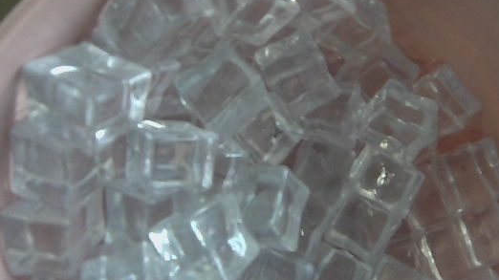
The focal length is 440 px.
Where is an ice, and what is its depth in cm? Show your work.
Location: (206, 247)
Edge pixels: (168, 267), (247, 231)
Span in the image = sqrt((247 - 168)^2 + (267 - 231)^2) = 87 px
Physical span: about 2.7 cm
Depth = focal length * physical span / span in the image = 440 * 2.7 / 87 = 13.7 cm
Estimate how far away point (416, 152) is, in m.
0.183
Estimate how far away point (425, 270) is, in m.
0.186
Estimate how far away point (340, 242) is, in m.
0.180
